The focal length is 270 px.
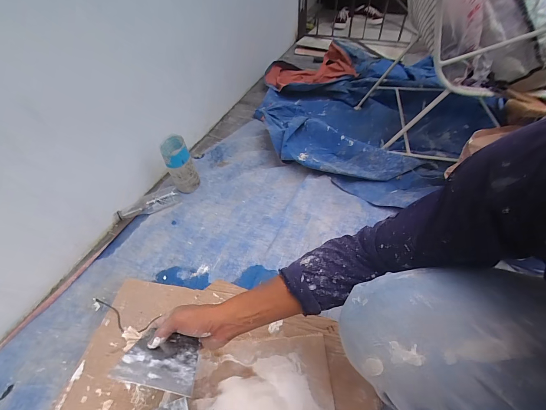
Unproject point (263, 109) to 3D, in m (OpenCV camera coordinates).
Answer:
(-0.035, -0.358, 1.006)

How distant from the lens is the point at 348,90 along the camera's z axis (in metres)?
1.22

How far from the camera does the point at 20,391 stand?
0.53 metres

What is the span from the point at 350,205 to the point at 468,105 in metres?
0.70

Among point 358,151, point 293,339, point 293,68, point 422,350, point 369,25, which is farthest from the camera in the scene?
point 369,25

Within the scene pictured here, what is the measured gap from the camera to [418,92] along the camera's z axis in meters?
1.10

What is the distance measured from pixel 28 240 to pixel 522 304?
849mm

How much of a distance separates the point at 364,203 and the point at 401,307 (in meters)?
0.61

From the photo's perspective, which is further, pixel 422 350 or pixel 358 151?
pixel 358 151

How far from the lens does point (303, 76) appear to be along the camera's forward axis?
52.63 inches

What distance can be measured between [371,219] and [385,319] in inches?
22.72

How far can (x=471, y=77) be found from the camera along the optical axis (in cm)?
66.4

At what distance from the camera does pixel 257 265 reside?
704mm

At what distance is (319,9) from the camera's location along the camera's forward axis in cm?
227.0

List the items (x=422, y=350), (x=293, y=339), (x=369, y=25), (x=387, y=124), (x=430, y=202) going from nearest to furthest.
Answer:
(x=422, y=350), (x=430, y=202), (x=293, y=339), (x=387, y=124), (x=369, y=25)

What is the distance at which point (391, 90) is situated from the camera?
3.774 feet

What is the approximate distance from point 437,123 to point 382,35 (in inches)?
36.80

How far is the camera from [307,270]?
392mm

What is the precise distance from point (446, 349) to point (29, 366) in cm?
76.3

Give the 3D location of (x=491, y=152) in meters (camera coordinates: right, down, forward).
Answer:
(0.197, -0.047, 0.241)

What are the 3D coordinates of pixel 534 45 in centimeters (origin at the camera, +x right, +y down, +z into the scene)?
(55.7, -33.8, 57.0)

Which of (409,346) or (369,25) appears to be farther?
(369,25)

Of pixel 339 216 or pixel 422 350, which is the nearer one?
pixel 422 350
